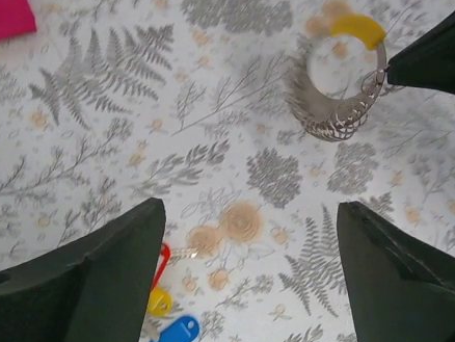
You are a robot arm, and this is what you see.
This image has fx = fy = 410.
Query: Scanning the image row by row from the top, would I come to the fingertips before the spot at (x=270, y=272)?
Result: yes
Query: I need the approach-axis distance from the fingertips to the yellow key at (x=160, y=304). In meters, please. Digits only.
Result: 0.048
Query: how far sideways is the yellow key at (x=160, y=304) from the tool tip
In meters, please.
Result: 0.083 to the left
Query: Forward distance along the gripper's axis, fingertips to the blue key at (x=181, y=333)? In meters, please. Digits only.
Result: 0.027
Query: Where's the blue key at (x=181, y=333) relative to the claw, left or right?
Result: left
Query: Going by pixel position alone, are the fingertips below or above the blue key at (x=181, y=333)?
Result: above
